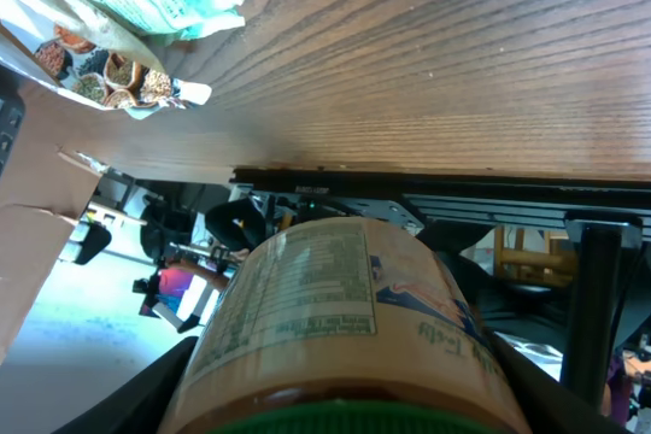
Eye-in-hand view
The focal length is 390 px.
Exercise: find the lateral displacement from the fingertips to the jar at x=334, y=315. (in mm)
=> 3 mm left.
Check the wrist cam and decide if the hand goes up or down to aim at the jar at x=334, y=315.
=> Up.
